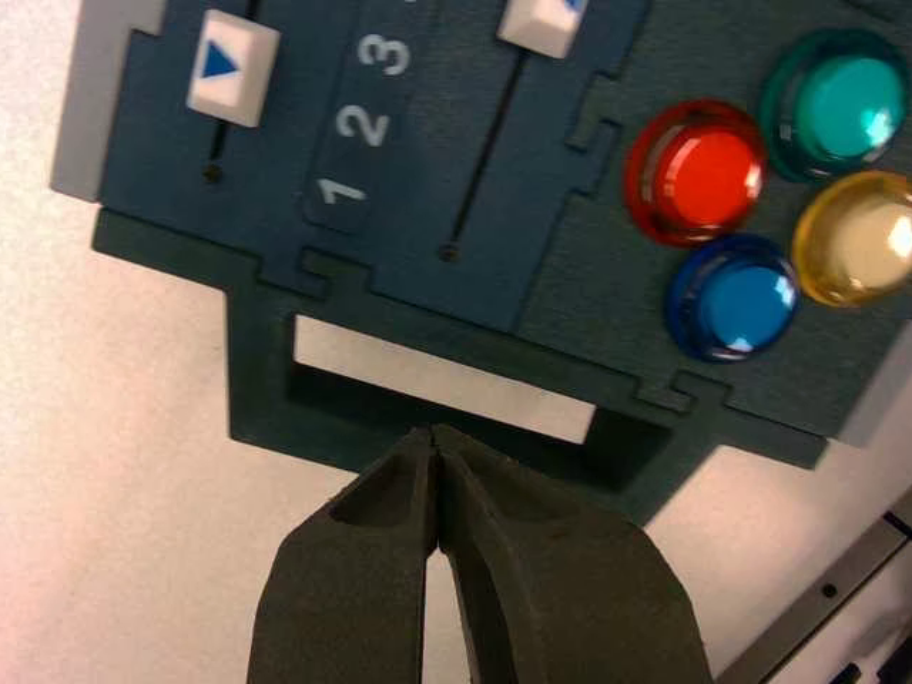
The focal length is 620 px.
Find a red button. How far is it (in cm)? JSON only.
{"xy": [693, 174], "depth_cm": 13.9}
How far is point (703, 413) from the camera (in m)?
0.17
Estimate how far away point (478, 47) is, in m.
0.14
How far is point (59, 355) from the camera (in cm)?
23.4
